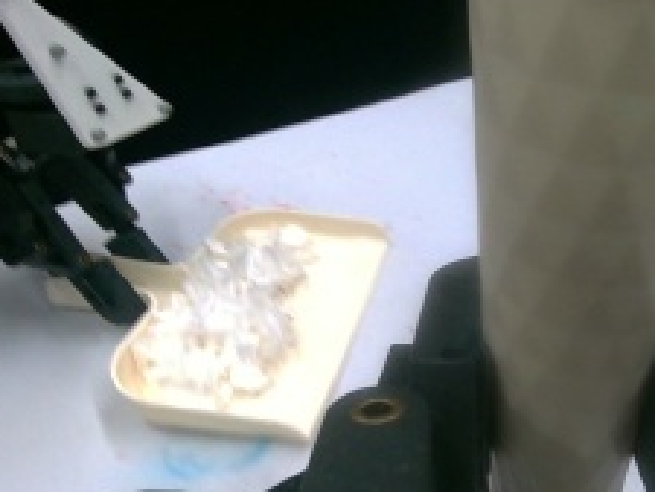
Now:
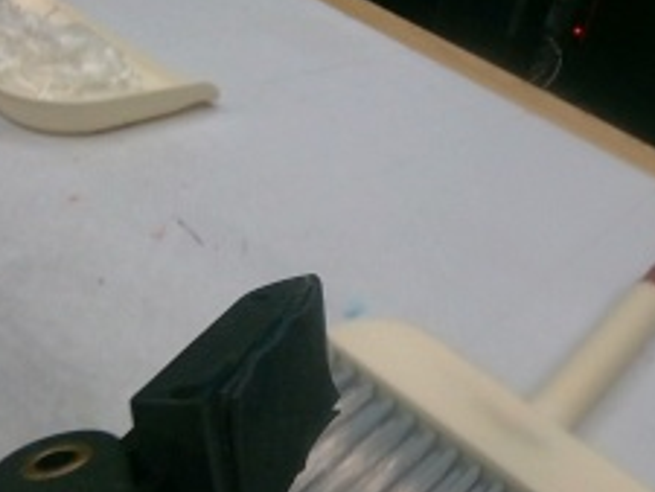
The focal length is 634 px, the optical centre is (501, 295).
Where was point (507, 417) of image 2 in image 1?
out of view
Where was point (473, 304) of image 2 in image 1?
out of view
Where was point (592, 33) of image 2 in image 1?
out of view
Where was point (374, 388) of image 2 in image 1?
out of view
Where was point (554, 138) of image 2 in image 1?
out of view
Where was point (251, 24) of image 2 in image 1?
hidden
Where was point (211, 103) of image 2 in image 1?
hidden
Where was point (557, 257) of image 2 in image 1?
out of view
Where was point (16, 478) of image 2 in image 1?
on the gripper
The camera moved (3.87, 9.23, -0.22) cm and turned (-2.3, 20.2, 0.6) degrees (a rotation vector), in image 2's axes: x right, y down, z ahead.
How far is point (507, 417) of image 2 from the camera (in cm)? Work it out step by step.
Match in image 1: out of view, so can't triangulate
Estimated depth ≈ 22.2 cm
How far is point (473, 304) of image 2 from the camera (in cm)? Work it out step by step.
Match in image 1: out of view, so can't triangulate
Estimated depth ≈ 30.2 cm
